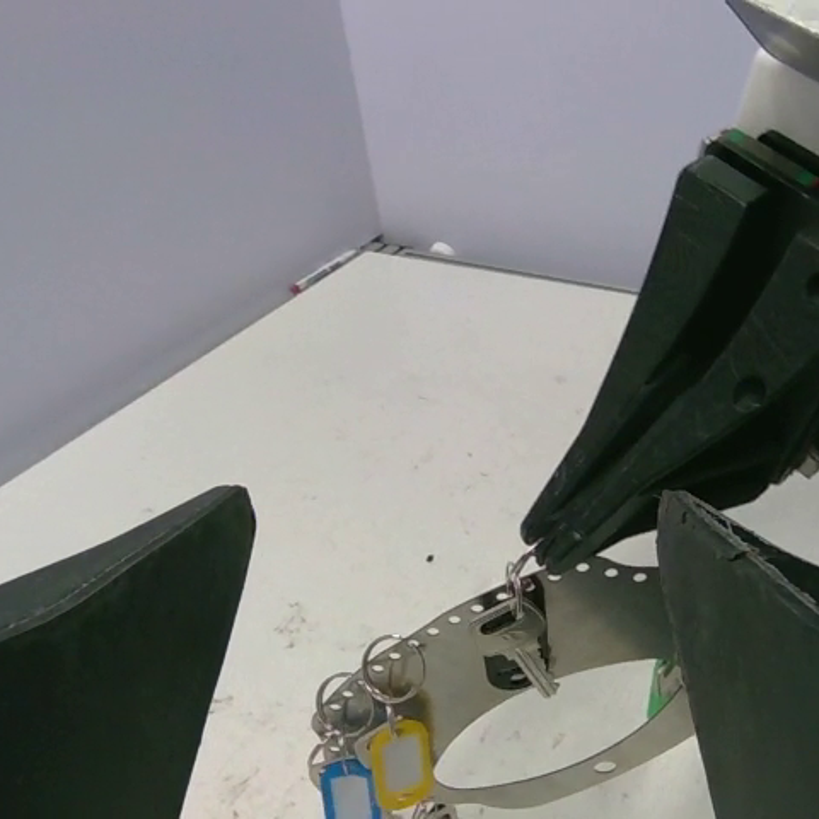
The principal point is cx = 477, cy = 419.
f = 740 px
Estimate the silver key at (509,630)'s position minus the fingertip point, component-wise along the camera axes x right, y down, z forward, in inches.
(0.6, 2.0, 3.6)
